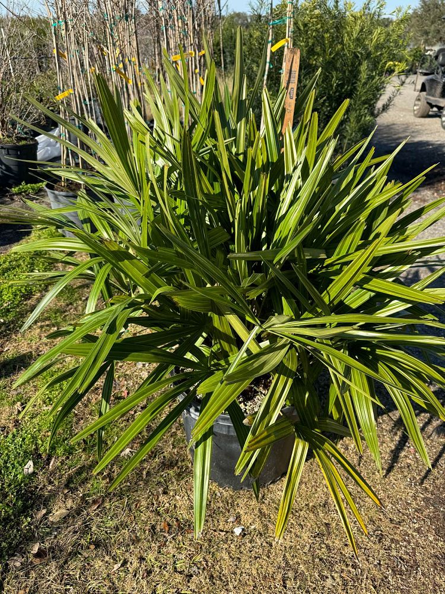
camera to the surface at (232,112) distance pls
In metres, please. Depth: 2.242 metres.
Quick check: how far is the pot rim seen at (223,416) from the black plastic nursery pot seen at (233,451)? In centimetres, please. 18.7 centimetres
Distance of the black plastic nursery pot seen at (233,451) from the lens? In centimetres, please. The depth is 193.0 centimetres.
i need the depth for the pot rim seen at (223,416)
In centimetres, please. I'd estimate 182.4 centimetres.
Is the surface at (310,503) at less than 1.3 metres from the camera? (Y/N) N
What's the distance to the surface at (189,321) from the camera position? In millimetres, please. About 1756 millimetres from the camera.
